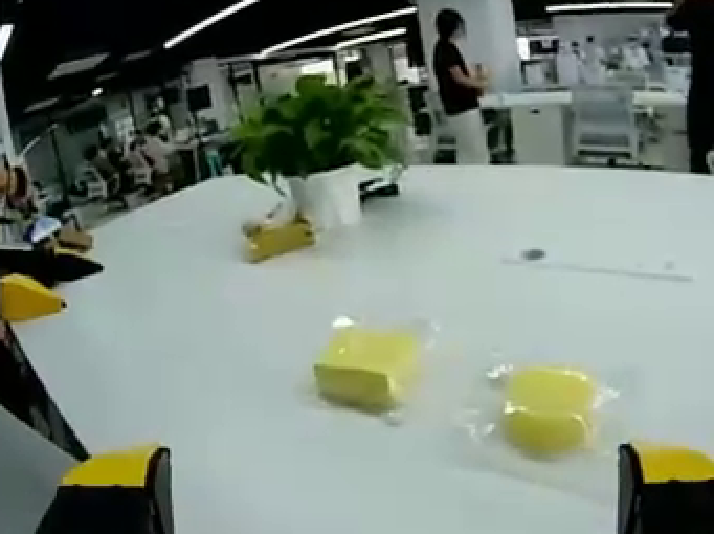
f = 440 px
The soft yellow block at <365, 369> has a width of 0.10 metres.
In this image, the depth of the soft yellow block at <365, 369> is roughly 0.40 metres.
